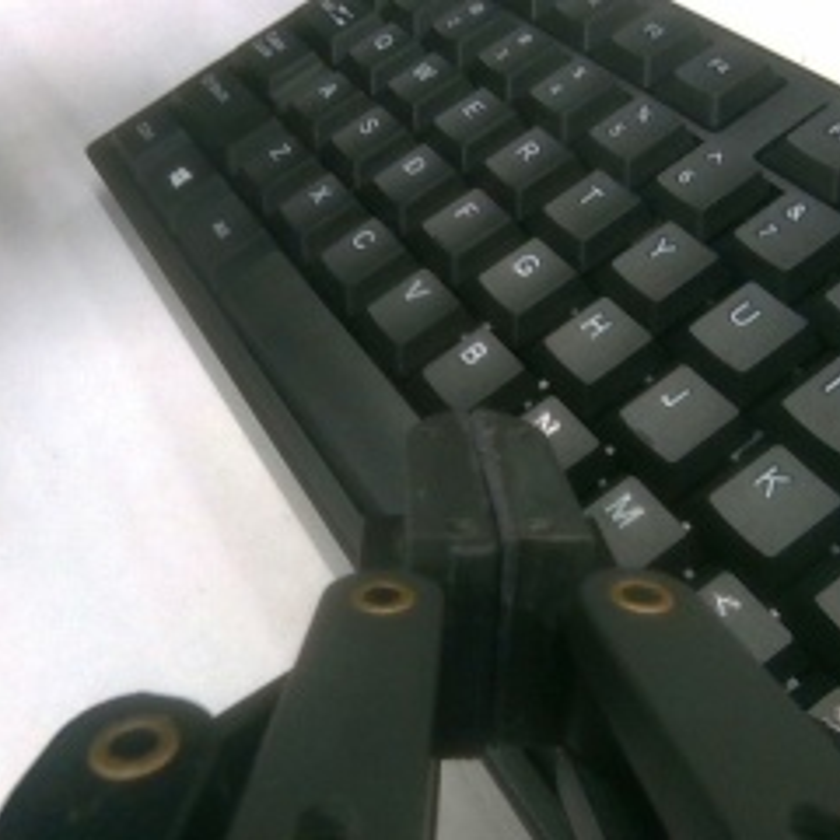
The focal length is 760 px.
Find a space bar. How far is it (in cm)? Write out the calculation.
Pixel: (344, 400)
Edges: (287, 408), (365, 354)
Apparent size = √((365 − 287)² + (408 − 354)²) = 95 px
Physical size ≈ 1.7 cm
Distance = focal length × physical size / apparent size = 760 × 1.7 / 95 = 13.6 cm
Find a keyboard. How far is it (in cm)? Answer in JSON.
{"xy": [533, 208], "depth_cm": 15.0}
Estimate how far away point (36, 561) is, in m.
0.156
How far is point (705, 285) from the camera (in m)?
0.129
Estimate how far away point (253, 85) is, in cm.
19.4
